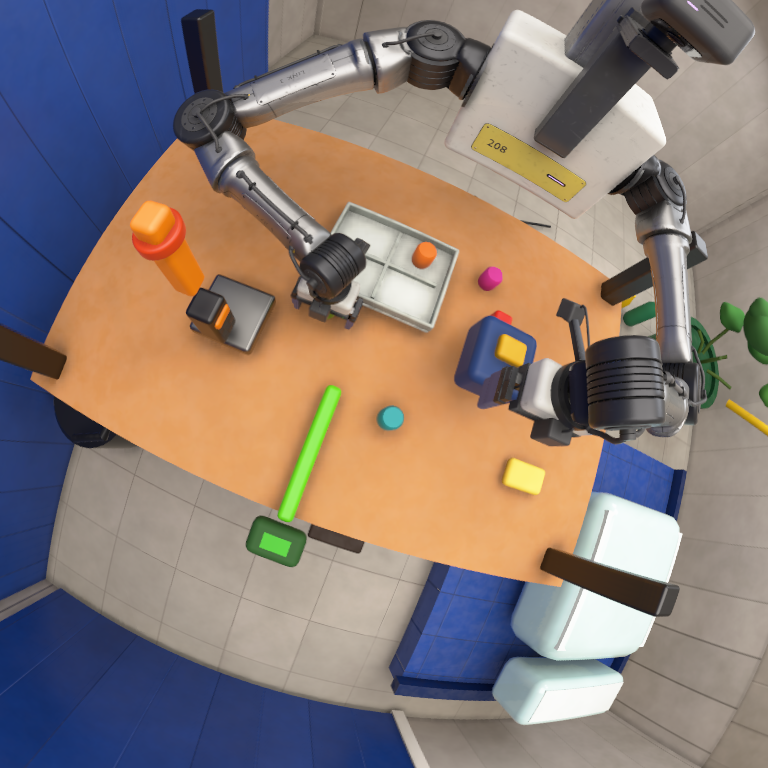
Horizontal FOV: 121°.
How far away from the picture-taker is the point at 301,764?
2.398 feet

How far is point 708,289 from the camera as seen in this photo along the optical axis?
2.07 meters

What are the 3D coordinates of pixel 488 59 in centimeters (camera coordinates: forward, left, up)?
(36.7, -15.3, 47.4)

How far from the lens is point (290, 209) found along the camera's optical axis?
45.8 cm

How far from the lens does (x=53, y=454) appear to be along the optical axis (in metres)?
1.03

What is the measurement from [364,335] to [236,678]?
154.2 cm

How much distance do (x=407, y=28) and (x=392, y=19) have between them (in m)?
2.39

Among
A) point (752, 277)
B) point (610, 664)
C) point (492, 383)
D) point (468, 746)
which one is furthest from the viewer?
point (752, 277)

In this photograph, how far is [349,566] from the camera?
1.36m

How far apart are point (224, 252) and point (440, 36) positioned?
1.868ft

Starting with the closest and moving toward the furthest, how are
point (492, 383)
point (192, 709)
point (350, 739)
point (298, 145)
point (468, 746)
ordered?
point (492, 383), point (298, 145), point (192, 709), point (350, 739), point (468, 746)

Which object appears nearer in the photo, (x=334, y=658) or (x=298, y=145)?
(x=298, y=145)

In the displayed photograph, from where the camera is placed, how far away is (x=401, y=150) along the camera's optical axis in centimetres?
177.3

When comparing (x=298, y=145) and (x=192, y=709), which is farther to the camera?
(x=192, y=709)

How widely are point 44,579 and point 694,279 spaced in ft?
15.81

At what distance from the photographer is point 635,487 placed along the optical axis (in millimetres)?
1548

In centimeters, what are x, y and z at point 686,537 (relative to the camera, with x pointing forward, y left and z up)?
(164.9, -197.6, -100.3)

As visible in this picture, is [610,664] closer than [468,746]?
No

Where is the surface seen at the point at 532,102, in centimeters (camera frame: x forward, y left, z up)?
(40.6, -22.6, 42.9)

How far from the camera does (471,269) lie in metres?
0.78

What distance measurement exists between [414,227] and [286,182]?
1.029 feet

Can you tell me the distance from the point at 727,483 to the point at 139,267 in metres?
2.94

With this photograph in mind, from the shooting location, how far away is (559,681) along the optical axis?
902mm
